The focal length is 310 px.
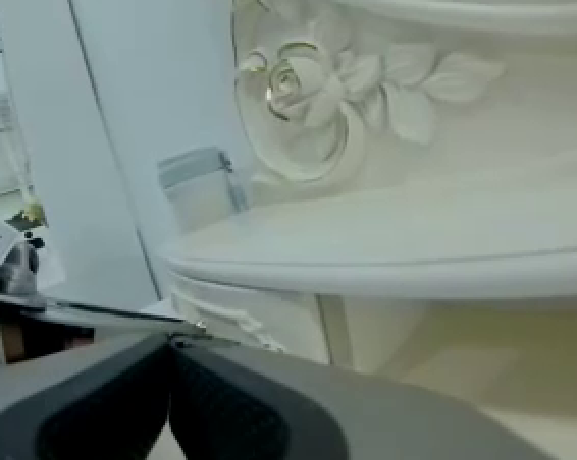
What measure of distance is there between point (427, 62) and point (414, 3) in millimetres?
38

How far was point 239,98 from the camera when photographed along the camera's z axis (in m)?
0.292

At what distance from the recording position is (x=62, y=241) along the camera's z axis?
68.3cm

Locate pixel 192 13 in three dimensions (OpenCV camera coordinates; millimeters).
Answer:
(-116, -310, 358)

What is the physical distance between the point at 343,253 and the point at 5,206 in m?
4.764

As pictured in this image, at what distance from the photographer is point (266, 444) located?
69mm

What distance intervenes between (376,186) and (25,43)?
40.00 inches

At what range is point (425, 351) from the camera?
184mm

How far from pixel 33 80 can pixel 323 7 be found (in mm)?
880

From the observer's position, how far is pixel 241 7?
0.239 metres

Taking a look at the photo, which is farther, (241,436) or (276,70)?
(276,70)

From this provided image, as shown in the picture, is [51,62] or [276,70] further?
[51,62]

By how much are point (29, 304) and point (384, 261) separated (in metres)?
0.156

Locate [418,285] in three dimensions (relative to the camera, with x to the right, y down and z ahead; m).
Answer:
(0.043, 0.018, 0.106)

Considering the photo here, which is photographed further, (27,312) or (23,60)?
(23,60)

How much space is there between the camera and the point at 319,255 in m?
0.146

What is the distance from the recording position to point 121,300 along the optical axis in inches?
32.01

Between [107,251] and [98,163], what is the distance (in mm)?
264

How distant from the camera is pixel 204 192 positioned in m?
0.344

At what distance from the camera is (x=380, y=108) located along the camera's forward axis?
22.0 cm

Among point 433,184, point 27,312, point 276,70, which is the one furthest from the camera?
point 276,70

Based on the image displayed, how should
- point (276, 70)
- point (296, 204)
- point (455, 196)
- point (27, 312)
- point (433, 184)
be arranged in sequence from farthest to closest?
point (296, 204), point (276, 70), point (433, 184), point (455, 196), point (27, 312)

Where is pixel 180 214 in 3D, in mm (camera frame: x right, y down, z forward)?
(-126, -17, 352)
